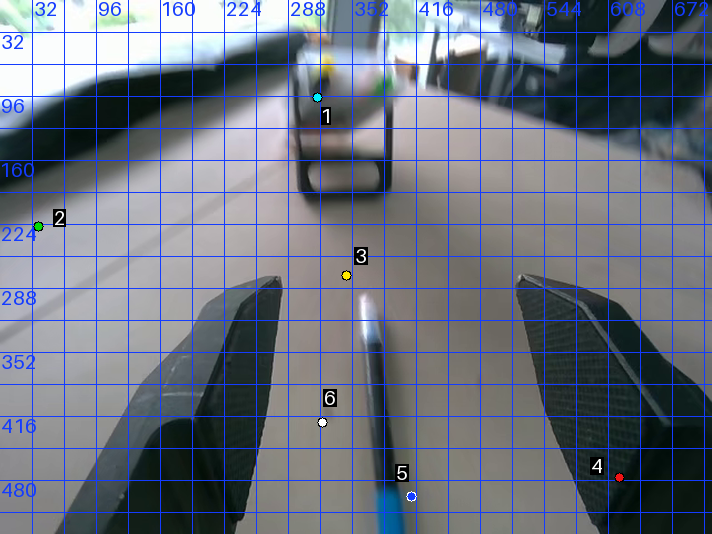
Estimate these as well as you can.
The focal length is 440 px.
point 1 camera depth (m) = 0.287
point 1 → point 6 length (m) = 0.203
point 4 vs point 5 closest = point 4
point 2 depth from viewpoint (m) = 0.274
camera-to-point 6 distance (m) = 0.199
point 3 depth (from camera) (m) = 0.281
